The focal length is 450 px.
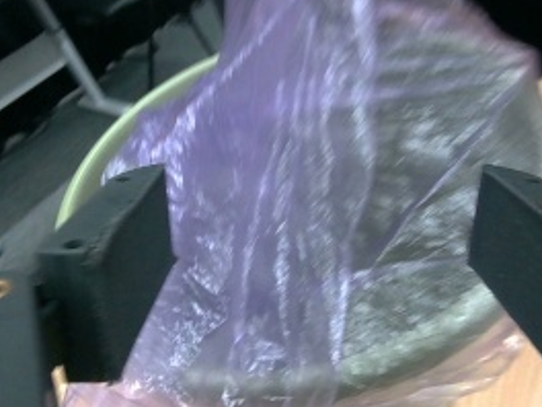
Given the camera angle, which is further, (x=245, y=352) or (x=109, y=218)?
(x=245, y=352)

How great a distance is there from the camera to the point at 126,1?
5.799 feet

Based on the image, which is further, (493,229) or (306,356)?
(306,356)

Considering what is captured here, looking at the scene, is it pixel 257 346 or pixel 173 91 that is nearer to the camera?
pixel 257 346

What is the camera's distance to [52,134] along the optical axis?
6.515 ft

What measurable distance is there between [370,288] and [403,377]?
3.0 centimetres

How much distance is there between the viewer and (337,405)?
12.7 cm

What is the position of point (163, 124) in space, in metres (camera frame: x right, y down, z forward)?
(-0.055, -0.040, 0.227)

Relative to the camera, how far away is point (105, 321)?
7.4 centimetres

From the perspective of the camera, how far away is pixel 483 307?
4.98 inches

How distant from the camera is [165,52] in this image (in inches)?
87.45

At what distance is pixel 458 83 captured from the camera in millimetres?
192

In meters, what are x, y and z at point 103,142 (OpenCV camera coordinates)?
(-0.088, -0.032, 0.237)

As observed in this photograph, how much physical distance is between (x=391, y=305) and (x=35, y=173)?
1945mm

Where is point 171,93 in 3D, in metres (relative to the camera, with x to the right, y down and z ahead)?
(-0.058, -0.065, 0.262)

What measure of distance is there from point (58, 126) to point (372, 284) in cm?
216.1

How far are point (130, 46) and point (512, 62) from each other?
7.233ft

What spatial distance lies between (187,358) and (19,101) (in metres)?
2.188

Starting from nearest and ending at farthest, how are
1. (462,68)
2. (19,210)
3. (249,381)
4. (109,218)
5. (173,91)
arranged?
(109,218), (249,381), (462,68), (173,91), (19,210)

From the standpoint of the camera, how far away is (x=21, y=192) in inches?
68.79

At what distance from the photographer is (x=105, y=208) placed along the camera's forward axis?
0.084 m

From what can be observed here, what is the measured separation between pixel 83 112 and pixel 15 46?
1.212 ft

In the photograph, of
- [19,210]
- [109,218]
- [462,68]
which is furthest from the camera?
[19,210]
